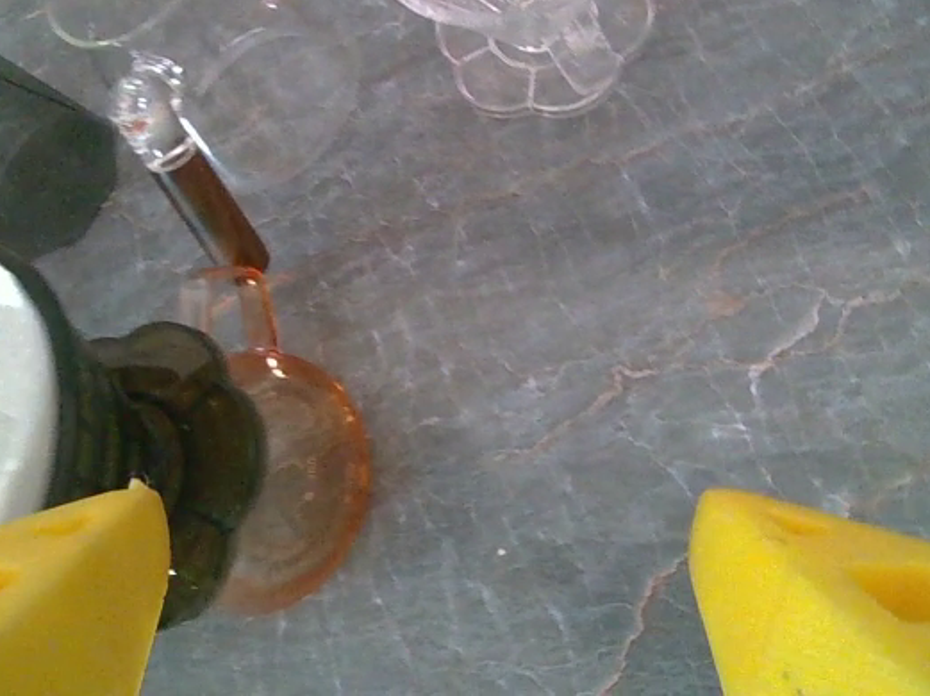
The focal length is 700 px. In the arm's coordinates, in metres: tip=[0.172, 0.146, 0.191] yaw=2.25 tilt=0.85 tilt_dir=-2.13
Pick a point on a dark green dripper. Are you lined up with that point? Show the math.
Dark green dripper: at (168, 455)
Where the gripper would land if it went straight down: (602, 510)
Offset right in the image: about -0.106 m
Offset up in the image: about 0.015 m
Image right, in the arm's axes = (cos(yaw), sin(yaw)) = (cos(2.25), sin(2.25)) = (-0.628, 0.778)
Image up, in the arm's axes = (-sin(yaw), cos(yaw)) = (-0.778, -0.628)
Move = offset right * image right + offset up * image up = -0.106 * (-0.628, 0.778) + 0.015 * (-0.778, -0.628) = (0.055, -0.092) m
Target = tip + move = (0.172, 0.146) + (0.055, -0.092) = (0.227, 0.054) m
Distance to move = sqrt(0.055^2 + (-0.092)^2) = 0.107 m
Lined up (within 0.02 m)? 0.107 >= 0.02, so no
